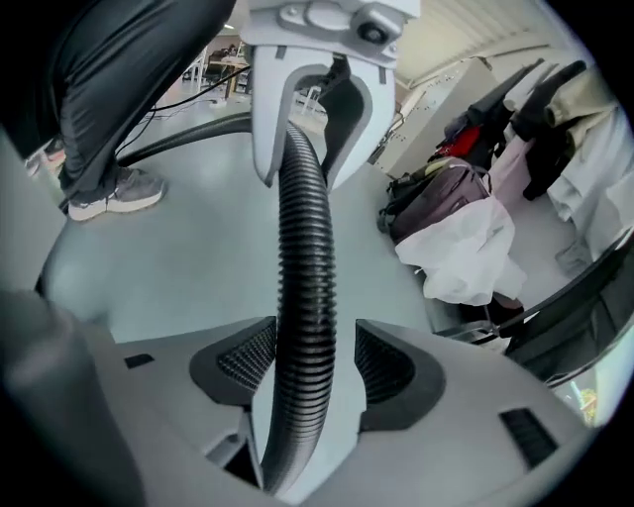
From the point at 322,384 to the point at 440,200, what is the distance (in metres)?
0.553

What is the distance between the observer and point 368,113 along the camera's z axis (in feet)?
0.274

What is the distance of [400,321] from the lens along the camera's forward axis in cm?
35.5

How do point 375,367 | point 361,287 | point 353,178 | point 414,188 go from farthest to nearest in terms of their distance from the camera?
point 353,178 > point 414,188 > point 361,287 > point 375,367

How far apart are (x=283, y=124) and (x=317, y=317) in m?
0.121

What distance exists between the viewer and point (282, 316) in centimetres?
9.3

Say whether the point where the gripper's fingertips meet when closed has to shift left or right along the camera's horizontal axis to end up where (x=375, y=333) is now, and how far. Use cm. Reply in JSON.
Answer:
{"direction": "right", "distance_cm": 4.5}

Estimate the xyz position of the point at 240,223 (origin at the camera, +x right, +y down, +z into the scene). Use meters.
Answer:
(-0.172, -0.058, 0.328)

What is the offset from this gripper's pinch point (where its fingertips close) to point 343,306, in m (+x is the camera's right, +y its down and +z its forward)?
(0.074, 0.079, 0.213)

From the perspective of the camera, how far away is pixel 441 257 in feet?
1.162

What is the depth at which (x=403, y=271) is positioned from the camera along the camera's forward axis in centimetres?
47.8

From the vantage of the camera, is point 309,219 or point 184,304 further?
point 184,304

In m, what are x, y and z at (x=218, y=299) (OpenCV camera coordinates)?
(-0.165, 0.090, 0.227)

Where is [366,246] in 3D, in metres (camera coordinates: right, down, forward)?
(0.170, -0.006, 0.469)

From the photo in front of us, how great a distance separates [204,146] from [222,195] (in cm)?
32.4

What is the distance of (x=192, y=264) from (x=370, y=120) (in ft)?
1.094

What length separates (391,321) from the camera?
1.130ft

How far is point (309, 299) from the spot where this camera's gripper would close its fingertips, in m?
0.030

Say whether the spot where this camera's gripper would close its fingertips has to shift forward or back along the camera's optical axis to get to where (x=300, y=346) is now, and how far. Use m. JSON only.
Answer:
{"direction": "back", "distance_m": 0.022}

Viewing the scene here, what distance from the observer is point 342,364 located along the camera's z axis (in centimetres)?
24.5

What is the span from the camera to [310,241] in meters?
0.082

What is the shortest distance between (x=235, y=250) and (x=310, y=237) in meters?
0.262

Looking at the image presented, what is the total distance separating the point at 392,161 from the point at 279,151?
1873 millimetres

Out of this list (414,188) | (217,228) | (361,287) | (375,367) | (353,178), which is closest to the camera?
(375,367)

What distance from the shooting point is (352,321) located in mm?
307

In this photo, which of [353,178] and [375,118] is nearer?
[375,118]

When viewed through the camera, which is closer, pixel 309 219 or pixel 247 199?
pixel 309 219
